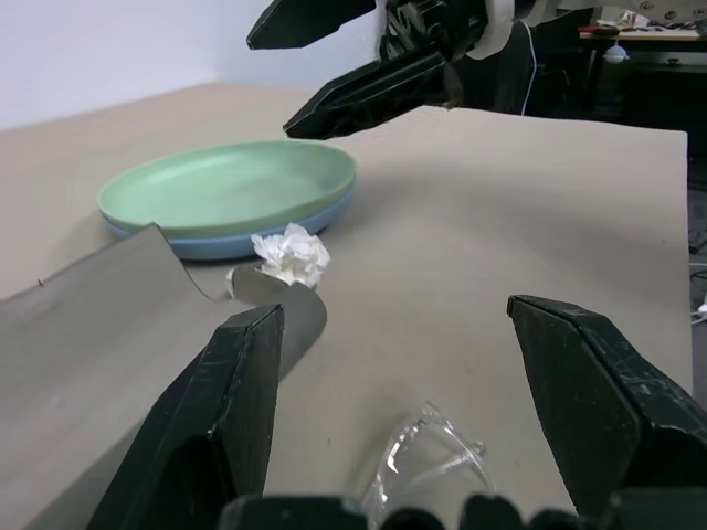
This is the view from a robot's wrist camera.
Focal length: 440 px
Taking depth into account, the spot at pixel (280, 289) and the spot at pixel (578, 468) are 16 centimeters apart.
The range from the camera to the spot at pixel (362, 240) is 30 centimeters.
Looking at the spot at pixel (82, 228) and the spot at pixel (280, 289), the camera sits closer to the spot at pixel (280, 289).
Measured from the camera, the spot at pixel (637, 356) is 7 centimeters away.
The z-distance from the camera to the spot at pixel (664, 285) is 25 centimeters.
The scene depth at the spot at pixel (578, 468) is 7 centimeters.
As the crow flies, the spot at pixel (379, 395) to the spot at pixel (362, 240) is 13 centimeters.
